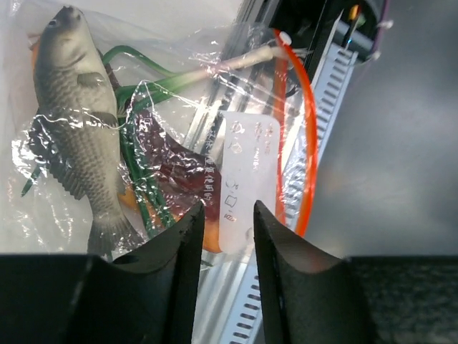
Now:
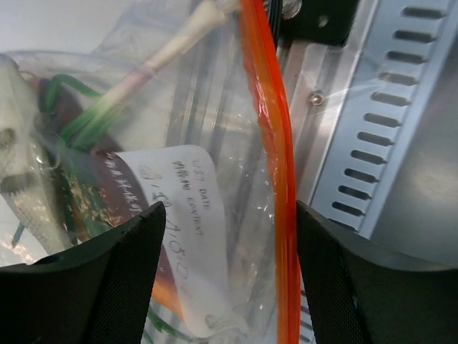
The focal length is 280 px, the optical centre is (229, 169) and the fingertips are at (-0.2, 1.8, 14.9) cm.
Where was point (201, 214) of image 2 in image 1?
[261, 157]
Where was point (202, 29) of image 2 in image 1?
[264, 58]
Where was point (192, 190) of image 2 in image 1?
[260, 142]
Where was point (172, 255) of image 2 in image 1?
[225, 190]
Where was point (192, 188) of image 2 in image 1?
[260, 141]
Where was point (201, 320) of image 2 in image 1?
[240, 236]
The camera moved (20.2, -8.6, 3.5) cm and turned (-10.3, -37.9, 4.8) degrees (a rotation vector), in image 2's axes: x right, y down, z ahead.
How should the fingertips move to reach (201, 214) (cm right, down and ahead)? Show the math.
Match in image 1: (261, 157)
Lens distortion: small
With the camera's turn undone = (261, 157) rotated by (10.3, 37.9, -4.8) degrees = (505, 74)
Disparity in x = 505 - 201 = 304 px
Pixels from centre = 505 - 229 = 276 px
Depth = (focal length * move right - pixels from centre * move ahead) / disparity = (280 * 20.2 - 276 * 3.5) / 304 = (5656 - 966) / 304 = 4690 / 304 = 15.4 cm
Right of the camera = (x - centre x) * depth / focal length = (201 - 229) * 15.4 / 280 = -1.5 cm
Down from the camera = (y - centre y) * depth / focal length = (214 - 169) * 15.4 / 280 = 2.5 cm
From the fingertips = (right, down, depth) - fingertips = (-1.5, 2.5, 15.4) - (-0.2, 1.8, 14.9) = (-1.3, 0.7, 0.5) cm
If I closed now, would that point be between the fingertips? yes
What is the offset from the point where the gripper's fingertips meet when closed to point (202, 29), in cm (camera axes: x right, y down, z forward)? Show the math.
Match in image 1: (264, 58)
Lens distortion: small
With the camera's turn undone = (264, 58) rotated by (10.3, 37.9, -4.8) degrees = (512, -86)
Disparity in x = 512 - 202 = 310 px
Pixels from centre = 512 - 229 = 283 px
Depth = (focal length * move right - pixels from centre * move ahead) / disparity = (280 * 20.2 - 283 * 3.5) / 310 = (5656 - 990.5) / 310 = 4665.5 / 310 = 15.1 cm
Right of the camera = (x - centre x) * depth / focal length = (202 - 229) * 15.1 / 280 = -1.5 cm
Down from the camera = (y - centre y) * depth / focal length = (29 - 169) * 15.1 / 280 = -7.5 cm
From the fingertips = (right, down, depth) - fingertips = (-1.5, -7.5, 15.1) - (-0.2, 1.8, 14.9) = (-1.3, -9.3, 0.2) cm
If I closed now, would that point be between the fingertips? no
